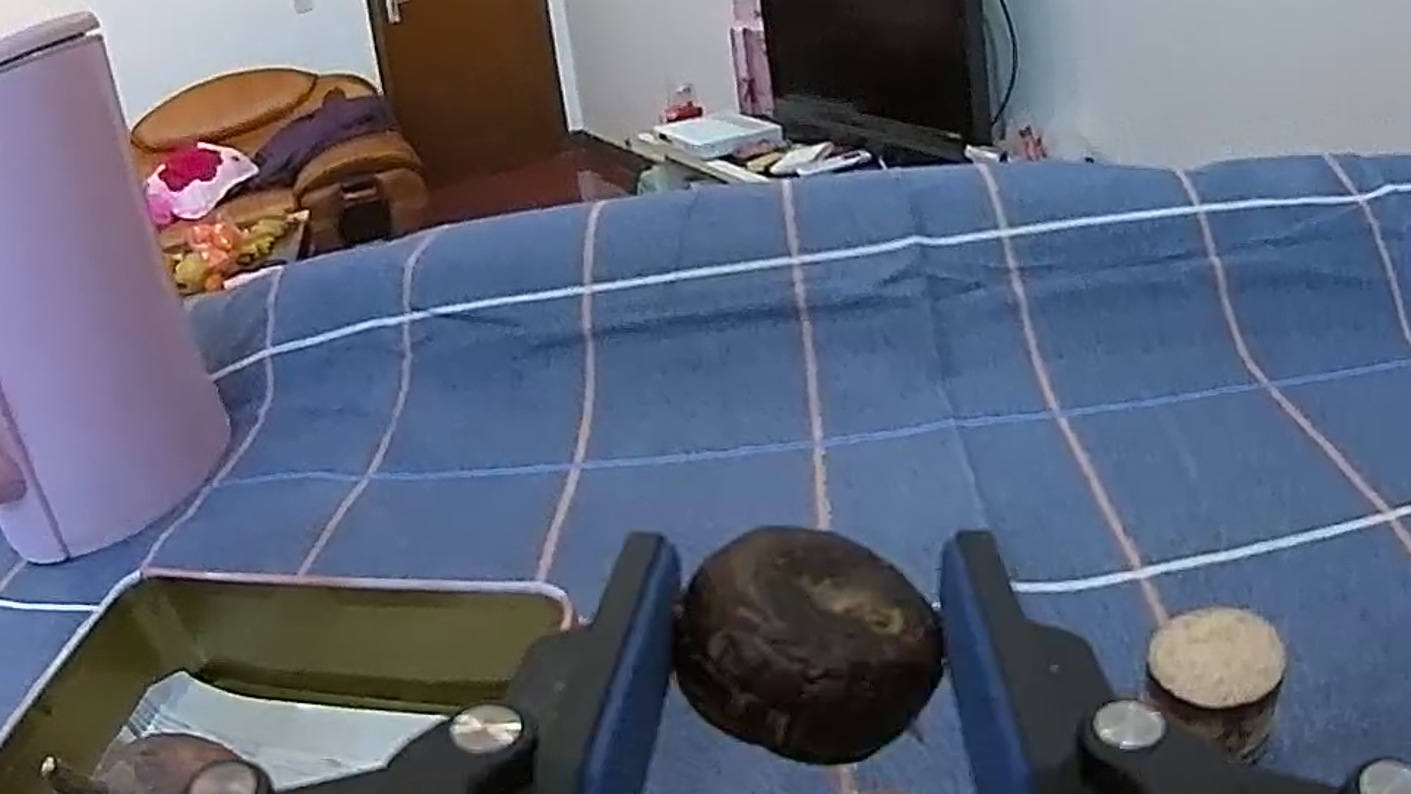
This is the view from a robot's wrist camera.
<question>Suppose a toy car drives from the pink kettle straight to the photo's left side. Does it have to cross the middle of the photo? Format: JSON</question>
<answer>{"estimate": "no"}</answer>
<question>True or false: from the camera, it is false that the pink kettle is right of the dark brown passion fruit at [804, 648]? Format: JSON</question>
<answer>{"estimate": "true"}</answer>
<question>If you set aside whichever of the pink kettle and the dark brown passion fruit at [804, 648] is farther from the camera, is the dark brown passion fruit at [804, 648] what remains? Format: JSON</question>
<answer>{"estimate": "yes"}</answer>
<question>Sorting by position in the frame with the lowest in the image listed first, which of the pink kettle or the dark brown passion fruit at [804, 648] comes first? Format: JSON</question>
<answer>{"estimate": "the dark brown passion fruit"}</answer>
